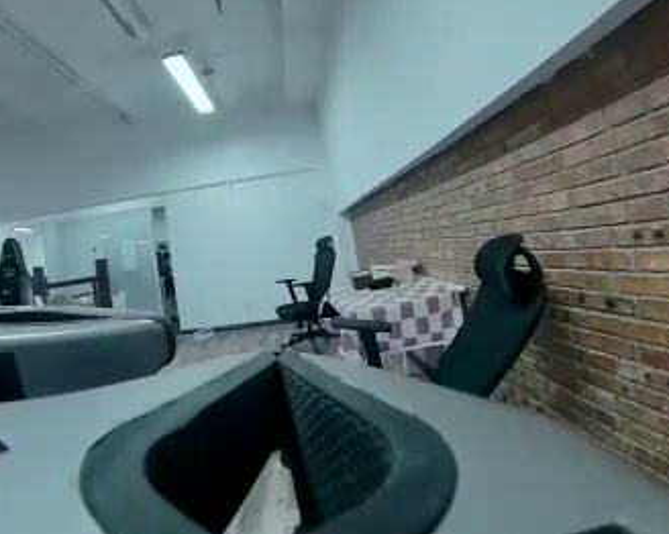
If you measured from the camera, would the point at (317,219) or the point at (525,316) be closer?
Of the point at (317,219) and the point at (525,316), the shallower in depth is the point at (525,316).
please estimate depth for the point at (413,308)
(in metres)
The estimated depth of the point at (413,308) from the camera is 1.49 metres.
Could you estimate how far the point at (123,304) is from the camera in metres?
Looking through the camera, the point at (123,304) is about 2.59 metres away.
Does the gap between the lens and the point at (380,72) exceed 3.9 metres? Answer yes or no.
no
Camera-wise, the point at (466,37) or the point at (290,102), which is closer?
From the camera's viewpoint, the closer of the point at (466,37) and the point at (290,102) is the point at (466,37).
